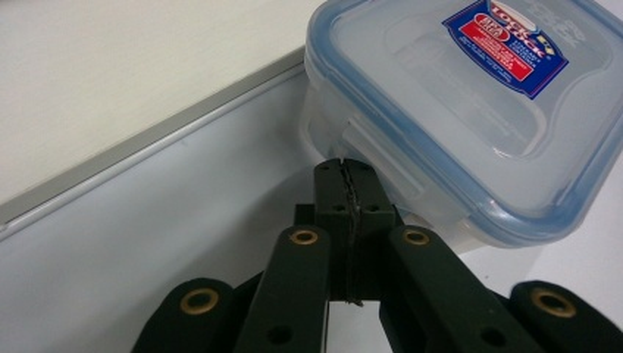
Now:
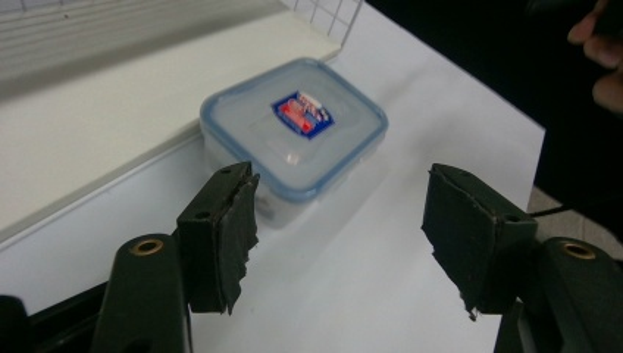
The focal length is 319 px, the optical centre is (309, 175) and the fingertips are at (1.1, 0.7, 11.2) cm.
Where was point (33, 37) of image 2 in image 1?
out of view
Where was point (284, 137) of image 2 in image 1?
[481, 89]
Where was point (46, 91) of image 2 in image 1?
out of view
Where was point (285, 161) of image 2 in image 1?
[490, 145]
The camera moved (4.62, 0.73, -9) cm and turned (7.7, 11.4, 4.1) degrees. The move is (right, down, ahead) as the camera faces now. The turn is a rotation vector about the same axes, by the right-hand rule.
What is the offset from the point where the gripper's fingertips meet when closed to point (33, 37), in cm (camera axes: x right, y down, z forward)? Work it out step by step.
Same point in image 1: out of view, so can't triangulate
Estimated depth ≈ 22.5 cm
Right of the camera ≈ -19.7 cm
Down from the camera ≈ -9.8 cm
Offset = (right, down, depth) − fingertips = (-19.7, -9.8, 22.5) − (1.1, 0.7, 11.2) = (-20.8, -10.5, 11.3) cm
Is that point where the fingertips would close? no
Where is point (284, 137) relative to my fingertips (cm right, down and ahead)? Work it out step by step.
Same point in image 1: (481, 89)
Lens distortion: small
Corrected for the turn = (481, 89) rotated by (-7.7, -11.4, -4.1) degrees = (398, 130)
Parallax in x = 398 − 284 = 114 px
Pixels from centre = 398 − 309 = 89 px
Depth = (focal length × move right − pixels from centre × move ahead) ÷ parallax = (319 × 4.62 − 89 × (-9)) ÷ 114 = (1473.78 − (-801)) ÷ 114 = 2274.78 ÷ 114 = 20.0 cm
Right of the camera = (x − centre x) × depth ÷ focal length = (284 − 309) × 20.0 ÷ 319 = -1.6 cm
Down from the camera = (y − centre y) × depth ÷ focal length = (137 − 175) × 20.0 ÷ 319 = -2.4 cm
Offset = (right, down, depth) − fingertips = (-1.6, -2.4, 20.0) − (1.1, 0.7, 11.2) = (-2.7, -3.1, 8.8) cm
Is that point where the fingertips would close? no
